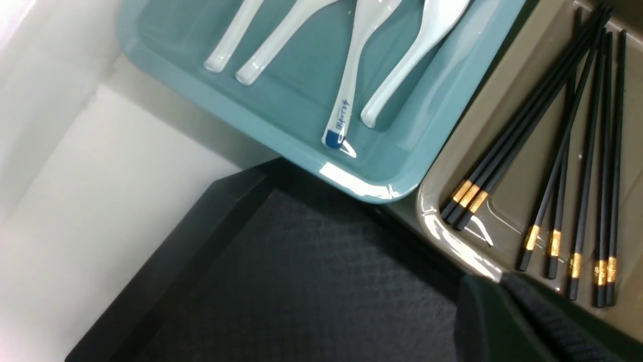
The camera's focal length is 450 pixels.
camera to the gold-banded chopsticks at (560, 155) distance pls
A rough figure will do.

39 centimetres

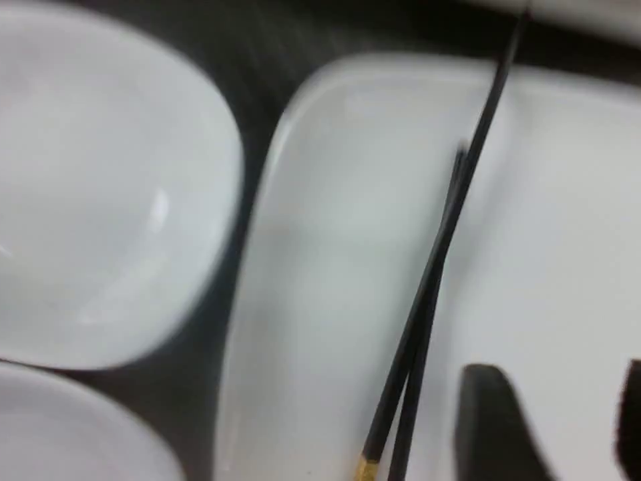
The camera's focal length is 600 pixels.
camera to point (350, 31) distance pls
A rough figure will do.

25 centimetres

